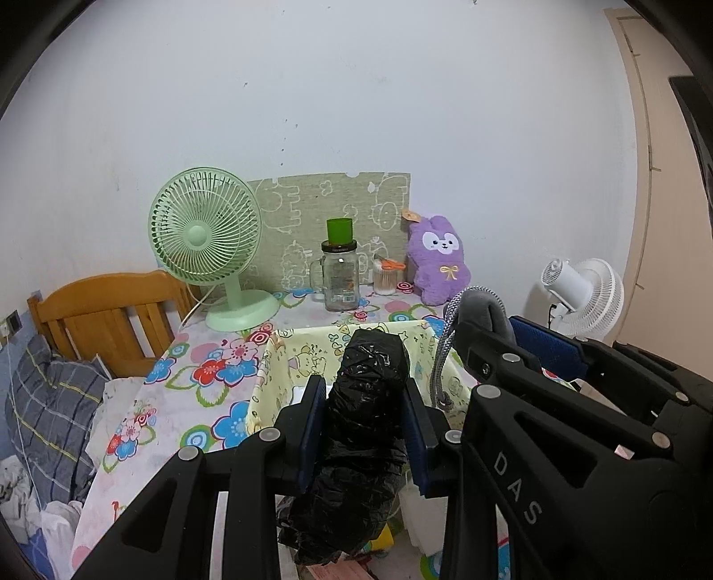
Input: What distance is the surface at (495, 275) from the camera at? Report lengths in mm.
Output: Roughly 742 mm.
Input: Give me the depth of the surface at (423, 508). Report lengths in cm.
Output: I'd estimate 20.9 cm.
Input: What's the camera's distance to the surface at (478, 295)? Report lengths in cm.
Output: Looks like 12.9 cm.
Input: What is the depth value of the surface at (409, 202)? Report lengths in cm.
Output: Roughly 62.3 cm.
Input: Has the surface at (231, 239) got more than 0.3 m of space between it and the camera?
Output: yes
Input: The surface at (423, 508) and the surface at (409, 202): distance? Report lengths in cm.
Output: About 61.6 cm apart.
